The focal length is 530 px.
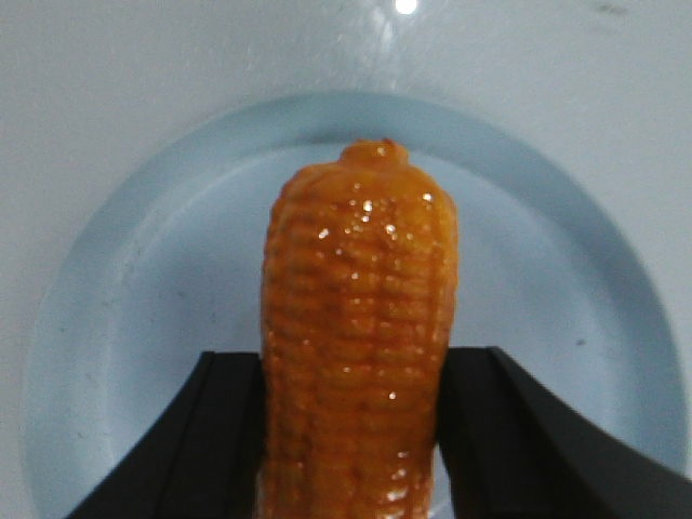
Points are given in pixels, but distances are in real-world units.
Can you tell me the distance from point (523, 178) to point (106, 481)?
142 millimetres

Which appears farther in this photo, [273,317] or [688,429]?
[688,429]

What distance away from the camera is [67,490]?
162 mm

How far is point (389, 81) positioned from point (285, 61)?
0.04 m

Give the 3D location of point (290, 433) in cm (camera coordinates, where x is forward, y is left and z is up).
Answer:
(10.3, 1.0, -3.6)

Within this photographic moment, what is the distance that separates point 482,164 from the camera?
171 mm

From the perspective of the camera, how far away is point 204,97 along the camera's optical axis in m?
0.17

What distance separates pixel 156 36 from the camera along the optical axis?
0.18 metres

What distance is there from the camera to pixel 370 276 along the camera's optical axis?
0.328 ft

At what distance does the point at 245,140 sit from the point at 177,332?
65mm

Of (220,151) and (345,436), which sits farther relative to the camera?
(220,151)

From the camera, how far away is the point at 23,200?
0.565 ft

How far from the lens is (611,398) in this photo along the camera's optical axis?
0.16 metres

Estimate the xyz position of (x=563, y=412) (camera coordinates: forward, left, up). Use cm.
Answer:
(8.7, -3.6, -2.7)

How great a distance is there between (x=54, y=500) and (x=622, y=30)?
0.23 meters

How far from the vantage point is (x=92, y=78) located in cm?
17.6

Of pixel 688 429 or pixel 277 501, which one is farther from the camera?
pixel 688 429

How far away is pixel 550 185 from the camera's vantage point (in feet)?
0.56

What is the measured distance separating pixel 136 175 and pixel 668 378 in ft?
0.58

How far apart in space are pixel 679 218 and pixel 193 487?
16.4 centimetres

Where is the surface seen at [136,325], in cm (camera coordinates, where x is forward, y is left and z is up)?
(16.5, 6.4, -2.4)
